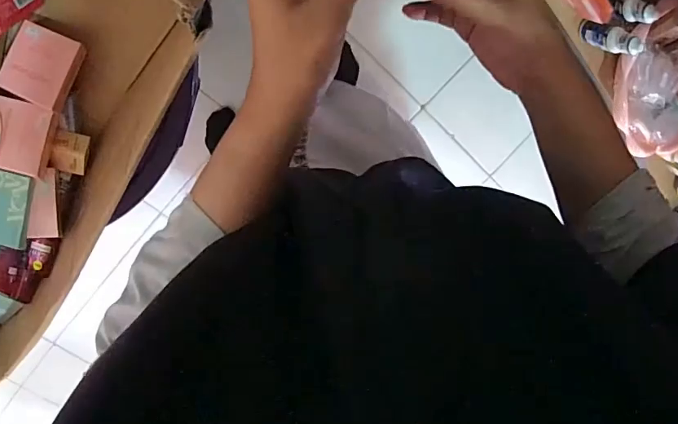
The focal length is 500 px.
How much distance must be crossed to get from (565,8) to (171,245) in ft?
1.913

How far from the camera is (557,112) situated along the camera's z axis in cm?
30.3

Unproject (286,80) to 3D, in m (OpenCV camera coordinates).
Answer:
(-0.029, -0.072, 0.269)

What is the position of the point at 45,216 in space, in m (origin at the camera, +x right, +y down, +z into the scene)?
(-0.347, 0.019, 0.525)

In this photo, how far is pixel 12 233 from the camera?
0.465 meters

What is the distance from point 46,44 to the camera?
44.4 cm

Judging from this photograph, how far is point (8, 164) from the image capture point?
457mm

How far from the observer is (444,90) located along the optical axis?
1.169m

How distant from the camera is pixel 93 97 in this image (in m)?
0.528

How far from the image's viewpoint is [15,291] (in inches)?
20.63

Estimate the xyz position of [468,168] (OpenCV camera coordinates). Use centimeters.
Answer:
(33.4, -10.8, 126.1)

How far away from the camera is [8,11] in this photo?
1.330 feet

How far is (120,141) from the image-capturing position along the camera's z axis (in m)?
0.515
